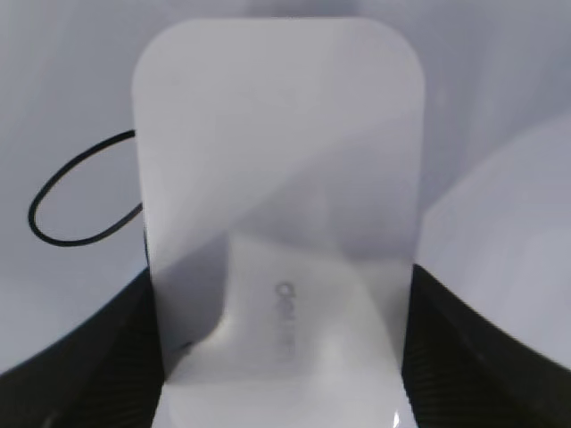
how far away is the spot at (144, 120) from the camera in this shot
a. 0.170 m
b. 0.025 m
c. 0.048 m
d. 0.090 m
d
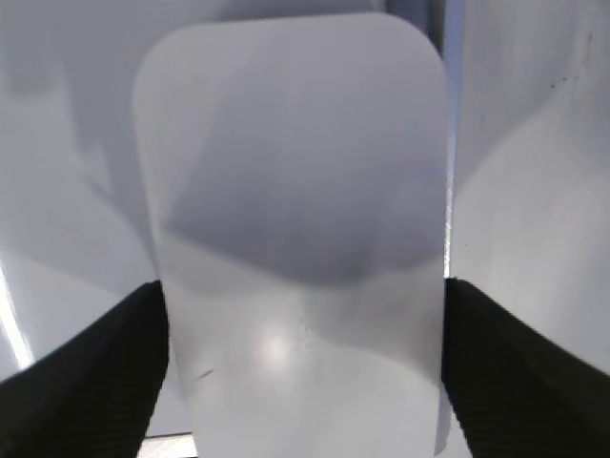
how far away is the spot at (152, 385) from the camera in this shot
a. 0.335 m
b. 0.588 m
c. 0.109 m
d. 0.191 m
c
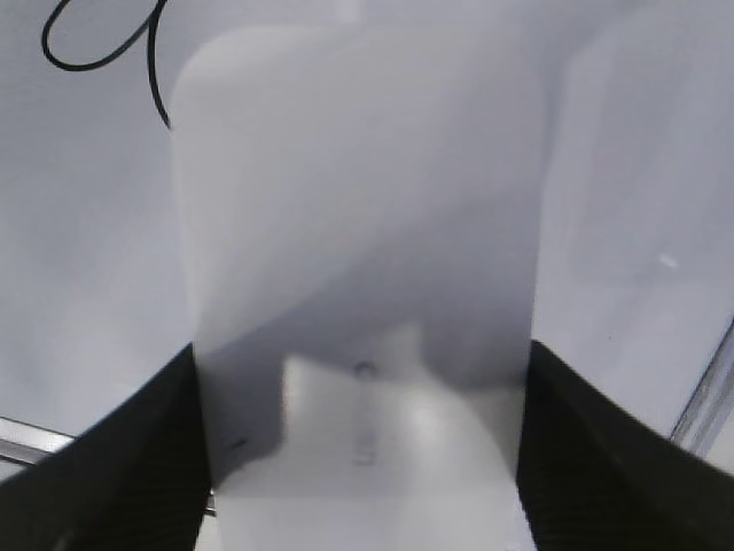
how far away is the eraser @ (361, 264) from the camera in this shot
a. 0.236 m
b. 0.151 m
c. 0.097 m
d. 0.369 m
c
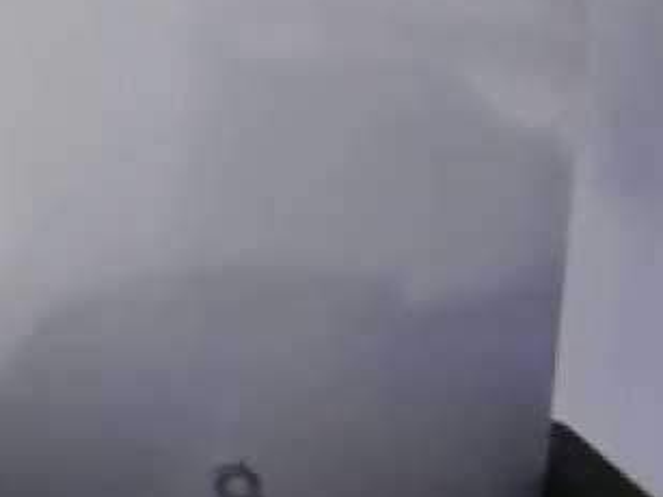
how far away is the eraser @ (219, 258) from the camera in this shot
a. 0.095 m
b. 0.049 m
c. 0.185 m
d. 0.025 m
a
